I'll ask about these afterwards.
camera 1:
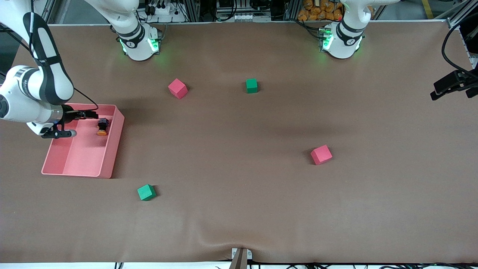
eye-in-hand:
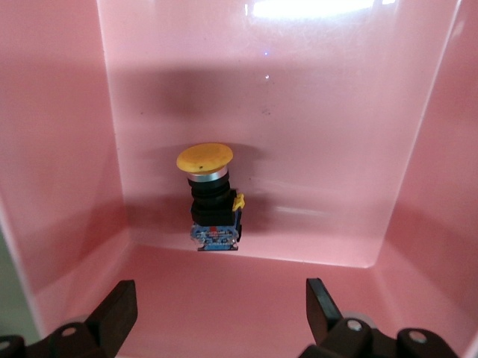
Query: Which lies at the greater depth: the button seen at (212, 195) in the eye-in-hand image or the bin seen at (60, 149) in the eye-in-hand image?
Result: the button
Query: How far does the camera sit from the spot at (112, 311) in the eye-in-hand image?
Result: 0.122 m
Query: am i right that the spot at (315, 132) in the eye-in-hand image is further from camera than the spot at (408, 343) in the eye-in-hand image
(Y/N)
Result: Y
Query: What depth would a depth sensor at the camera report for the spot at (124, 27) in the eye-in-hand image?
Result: 0.185 m
